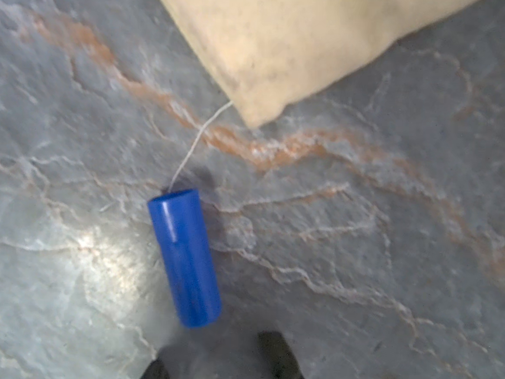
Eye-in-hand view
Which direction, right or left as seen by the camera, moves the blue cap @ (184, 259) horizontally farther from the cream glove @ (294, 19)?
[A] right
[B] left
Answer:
B
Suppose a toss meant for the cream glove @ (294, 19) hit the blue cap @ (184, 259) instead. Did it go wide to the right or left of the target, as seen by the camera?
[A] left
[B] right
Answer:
A
